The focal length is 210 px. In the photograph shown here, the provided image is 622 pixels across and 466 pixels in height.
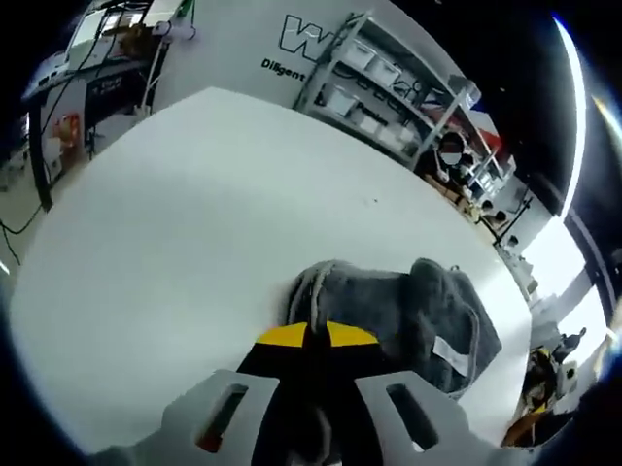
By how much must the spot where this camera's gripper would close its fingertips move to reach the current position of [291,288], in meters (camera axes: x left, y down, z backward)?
(0.018, -0.003, -0.049)

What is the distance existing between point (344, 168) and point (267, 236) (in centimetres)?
33.0

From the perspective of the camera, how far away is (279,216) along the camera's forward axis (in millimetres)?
232

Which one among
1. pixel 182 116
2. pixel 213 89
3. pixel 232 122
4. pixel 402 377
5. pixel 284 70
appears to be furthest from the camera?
pixel 284 70

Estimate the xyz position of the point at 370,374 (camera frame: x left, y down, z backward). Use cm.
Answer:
(-2.1, 5.1, -6.0)

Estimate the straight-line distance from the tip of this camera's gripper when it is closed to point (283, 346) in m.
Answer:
0.045

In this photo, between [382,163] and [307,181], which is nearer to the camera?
[307,181]

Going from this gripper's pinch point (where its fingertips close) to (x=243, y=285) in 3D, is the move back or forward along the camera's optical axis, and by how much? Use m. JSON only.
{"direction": "forward", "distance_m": 0.028}

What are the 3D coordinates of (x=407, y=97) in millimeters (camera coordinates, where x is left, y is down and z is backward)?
(-1292, -1884, -2186)

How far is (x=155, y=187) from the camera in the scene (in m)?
0.166

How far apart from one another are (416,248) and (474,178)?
343.2cm

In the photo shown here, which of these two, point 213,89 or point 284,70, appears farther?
point 284,70

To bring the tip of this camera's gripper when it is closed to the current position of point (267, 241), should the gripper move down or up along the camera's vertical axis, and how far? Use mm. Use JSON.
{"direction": "up", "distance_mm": 43}

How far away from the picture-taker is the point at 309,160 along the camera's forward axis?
1.302 feet

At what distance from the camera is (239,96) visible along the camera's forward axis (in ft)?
1.870

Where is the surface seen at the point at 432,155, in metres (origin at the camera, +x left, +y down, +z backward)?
(-0.928, -0.609, -1.341)

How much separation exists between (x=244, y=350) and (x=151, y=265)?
94 mm

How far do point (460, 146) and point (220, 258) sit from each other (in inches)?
70.74

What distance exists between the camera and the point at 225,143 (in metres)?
0.294

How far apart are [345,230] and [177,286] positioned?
21.5cm

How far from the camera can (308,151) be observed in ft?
1.429

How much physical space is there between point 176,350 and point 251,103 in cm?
68.7

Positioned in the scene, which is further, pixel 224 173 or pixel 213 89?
pixel 213 89

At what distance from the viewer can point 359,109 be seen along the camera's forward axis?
2.277 meters

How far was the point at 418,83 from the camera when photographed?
6.596 ft

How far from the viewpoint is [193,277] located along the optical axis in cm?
13.4

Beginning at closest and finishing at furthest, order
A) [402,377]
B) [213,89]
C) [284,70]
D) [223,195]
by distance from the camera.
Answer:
[402,377]
[223,195]
[213,89]
[284,70]
